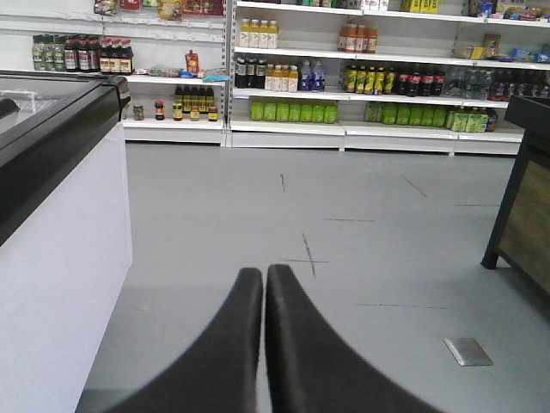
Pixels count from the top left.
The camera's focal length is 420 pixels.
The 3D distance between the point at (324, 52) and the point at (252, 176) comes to 1.17 meters.
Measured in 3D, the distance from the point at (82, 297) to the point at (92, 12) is 2.95 meters.
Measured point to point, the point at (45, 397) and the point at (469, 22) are 3.53 meters apart.
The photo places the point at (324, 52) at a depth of 3.16 meters.
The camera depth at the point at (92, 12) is 3.15 meters.
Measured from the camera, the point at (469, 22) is 3.20 meters away.
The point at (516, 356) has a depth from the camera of 1.41 meters.
